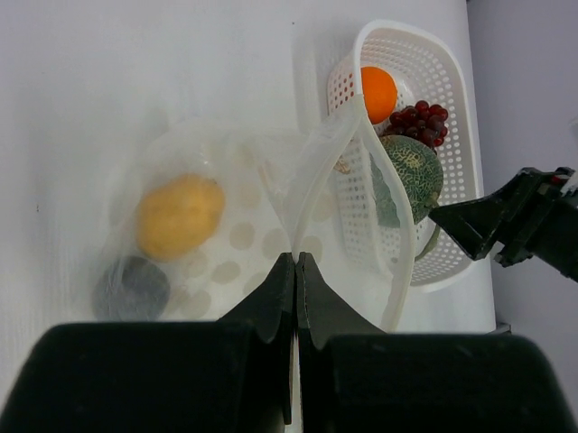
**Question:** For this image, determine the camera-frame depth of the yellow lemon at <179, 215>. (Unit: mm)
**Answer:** ~338 mm.

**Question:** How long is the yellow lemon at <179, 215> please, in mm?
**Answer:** ~99 mm.

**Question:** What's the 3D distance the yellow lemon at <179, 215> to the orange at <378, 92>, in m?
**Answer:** ~0.302 m.

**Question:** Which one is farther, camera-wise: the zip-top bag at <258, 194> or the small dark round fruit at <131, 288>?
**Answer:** The zip-top bag.

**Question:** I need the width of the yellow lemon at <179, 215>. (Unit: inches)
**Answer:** ~2.7 in.

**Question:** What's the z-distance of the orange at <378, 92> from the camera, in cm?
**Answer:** ~46.3 cm.

